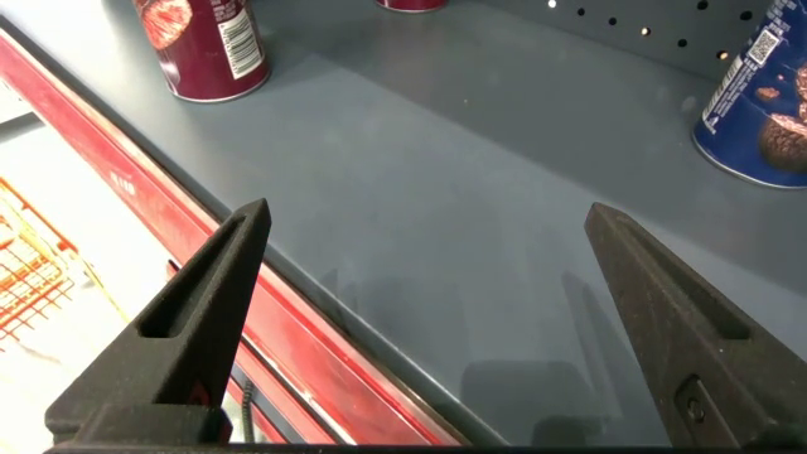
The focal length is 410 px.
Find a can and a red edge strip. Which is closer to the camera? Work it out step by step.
Can: at (203, 35), depth ≈ 22.6 cm
Red edge strip: at (346, 389), depth ≈ 16.4 cm
Comparison: 16.4 < 22.6
Closer to the camera: red edge strip
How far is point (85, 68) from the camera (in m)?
0.279
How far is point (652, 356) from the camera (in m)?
0.092
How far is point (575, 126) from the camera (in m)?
0.249
